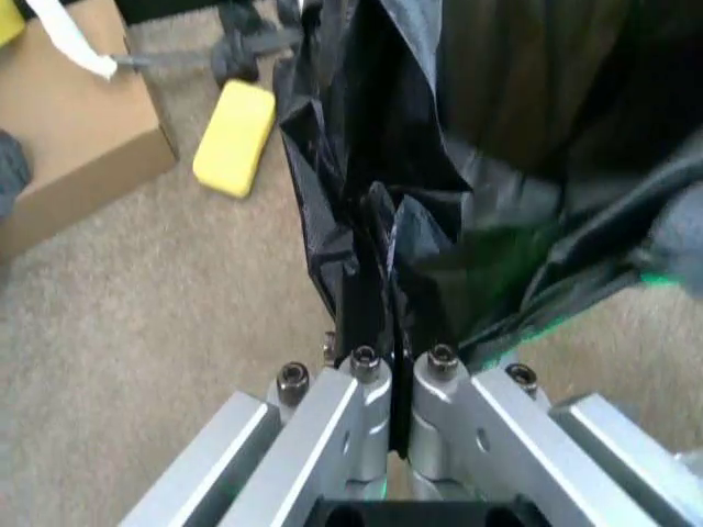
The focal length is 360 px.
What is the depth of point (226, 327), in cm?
44.3
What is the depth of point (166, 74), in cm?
52.5
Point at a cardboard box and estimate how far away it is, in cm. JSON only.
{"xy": [91, 134], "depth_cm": 42.5}
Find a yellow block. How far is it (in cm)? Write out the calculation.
Position in the image: (227, 154)
Edges: (207, 128), (263, 147)
Size in the image = √((263 − 207)² + (147 − 128)²) = 59 px
Physical size ≈ 7.7 cm
Distance from the camera = focal length × physical size / size in the image = 360 × 7.7 / 59 = 47.0 cm
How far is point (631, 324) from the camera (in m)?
0.469
